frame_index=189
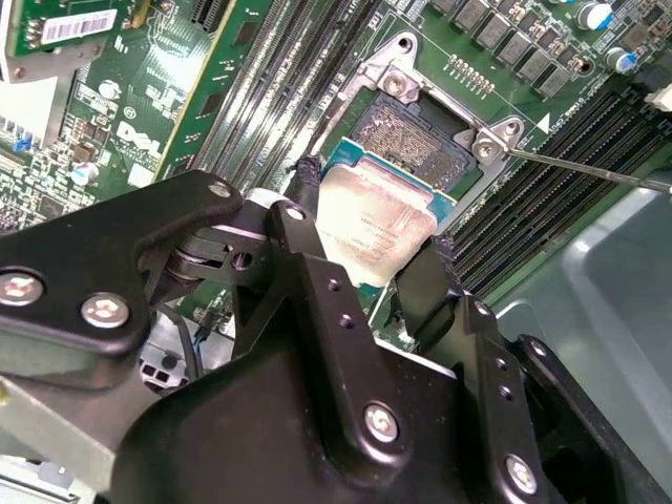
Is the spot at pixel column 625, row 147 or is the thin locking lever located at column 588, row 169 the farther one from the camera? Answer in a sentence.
The spot at pixel column 625, row 147 sits farther back.
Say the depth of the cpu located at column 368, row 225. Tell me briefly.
Depth: 14.5 cm.
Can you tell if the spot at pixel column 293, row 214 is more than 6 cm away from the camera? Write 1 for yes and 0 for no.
1
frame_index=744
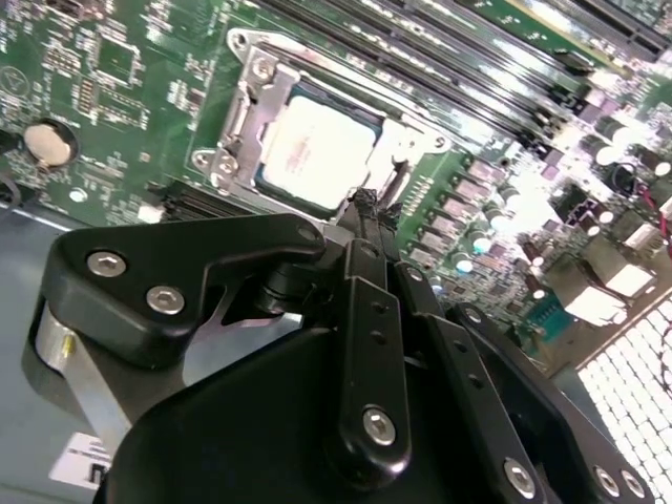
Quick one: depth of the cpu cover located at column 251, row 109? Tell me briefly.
Looks like 17.5 cm.
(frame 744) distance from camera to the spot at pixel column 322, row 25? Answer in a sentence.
It's roughly 16.0 cm from the lens.
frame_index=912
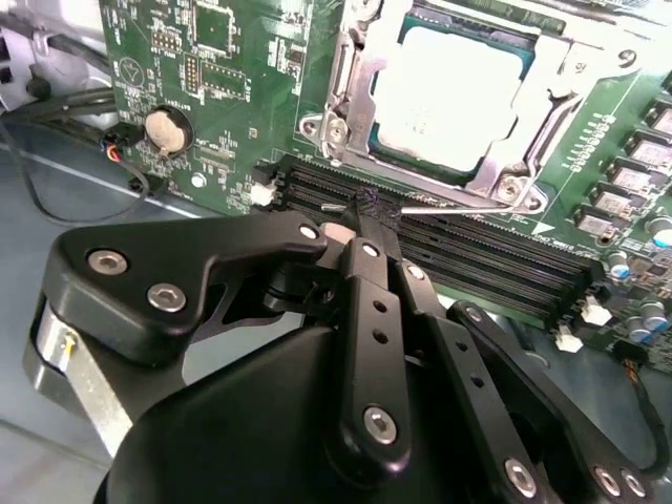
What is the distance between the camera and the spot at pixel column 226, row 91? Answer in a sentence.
The camera is 17.3 cm from the spot at pixel column 226, row 91.
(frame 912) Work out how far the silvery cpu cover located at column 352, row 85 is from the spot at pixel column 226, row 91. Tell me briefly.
Roughly 5.7 cm.
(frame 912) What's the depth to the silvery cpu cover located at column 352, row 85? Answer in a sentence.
I'd say 15.0 cm.
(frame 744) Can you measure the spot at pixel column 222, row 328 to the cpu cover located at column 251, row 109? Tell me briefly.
Estimated: 10.9 cm.
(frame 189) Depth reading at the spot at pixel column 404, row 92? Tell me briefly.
Roughly 16.2 cm from the viewpoint.
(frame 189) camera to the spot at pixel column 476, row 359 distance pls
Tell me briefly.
9.2 cm.
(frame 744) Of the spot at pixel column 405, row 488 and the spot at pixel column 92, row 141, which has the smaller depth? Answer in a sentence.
The spot at pixel column 405, row 488 is nearer the lens.
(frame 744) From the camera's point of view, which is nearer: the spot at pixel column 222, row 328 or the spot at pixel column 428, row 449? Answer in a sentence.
It's the spot at pixel column 428, row 449.
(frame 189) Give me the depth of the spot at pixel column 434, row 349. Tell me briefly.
11.6 cm or so.
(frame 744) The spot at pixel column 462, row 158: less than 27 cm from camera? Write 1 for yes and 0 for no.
1
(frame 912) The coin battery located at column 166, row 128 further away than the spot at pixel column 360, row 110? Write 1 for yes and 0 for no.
1
